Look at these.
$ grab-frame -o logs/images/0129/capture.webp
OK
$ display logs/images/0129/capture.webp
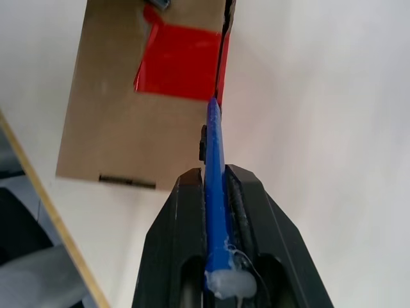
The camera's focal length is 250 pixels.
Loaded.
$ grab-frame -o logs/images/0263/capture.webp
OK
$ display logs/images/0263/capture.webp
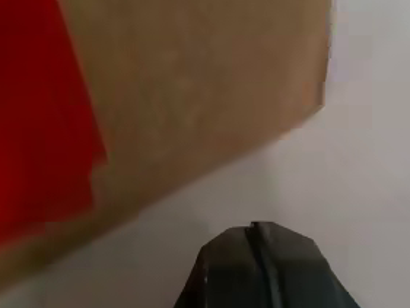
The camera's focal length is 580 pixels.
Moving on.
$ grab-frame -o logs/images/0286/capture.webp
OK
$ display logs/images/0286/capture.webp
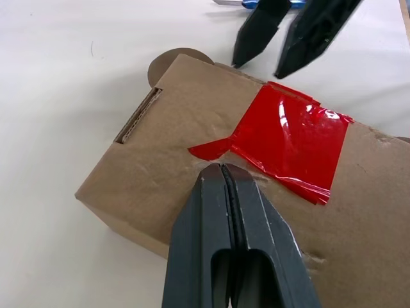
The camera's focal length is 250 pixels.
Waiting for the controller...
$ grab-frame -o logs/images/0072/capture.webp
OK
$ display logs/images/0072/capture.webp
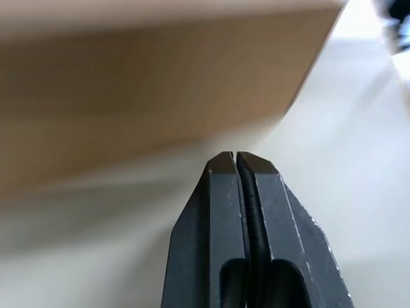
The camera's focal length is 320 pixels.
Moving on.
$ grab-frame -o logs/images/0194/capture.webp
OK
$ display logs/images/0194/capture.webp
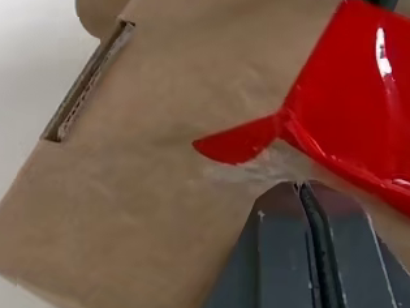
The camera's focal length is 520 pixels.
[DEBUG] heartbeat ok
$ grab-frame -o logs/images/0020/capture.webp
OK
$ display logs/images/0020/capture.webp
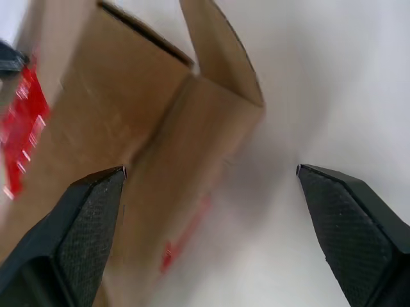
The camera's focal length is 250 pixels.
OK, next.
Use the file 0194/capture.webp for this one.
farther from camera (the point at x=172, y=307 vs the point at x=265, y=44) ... point at x=265, y=44
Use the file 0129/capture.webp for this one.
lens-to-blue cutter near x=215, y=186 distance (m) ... 0.073
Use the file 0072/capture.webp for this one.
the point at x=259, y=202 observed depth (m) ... 0.068
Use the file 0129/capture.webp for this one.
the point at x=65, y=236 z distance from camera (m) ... 0.201
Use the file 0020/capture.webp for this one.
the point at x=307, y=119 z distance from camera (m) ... 0.104
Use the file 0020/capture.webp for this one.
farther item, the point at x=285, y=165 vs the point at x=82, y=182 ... point at x=285, y=165
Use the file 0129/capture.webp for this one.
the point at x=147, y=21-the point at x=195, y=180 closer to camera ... point at x=195, y=180
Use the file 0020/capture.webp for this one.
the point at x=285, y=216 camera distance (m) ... 0.104
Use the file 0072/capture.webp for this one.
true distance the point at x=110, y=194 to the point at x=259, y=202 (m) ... 0.049
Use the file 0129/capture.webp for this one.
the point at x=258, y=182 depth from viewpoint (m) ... 0.073
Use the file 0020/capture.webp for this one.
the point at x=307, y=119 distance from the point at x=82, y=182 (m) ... 0.087
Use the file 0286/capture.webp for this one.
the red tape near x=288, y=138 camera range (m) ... 0.115
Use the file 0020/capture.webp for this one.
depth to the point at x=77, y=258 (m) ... 0.061
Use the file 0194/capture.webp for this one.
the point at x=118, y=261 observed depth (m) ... 0.097
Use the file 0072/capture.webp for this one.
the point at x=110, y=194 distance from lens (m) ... 0.097
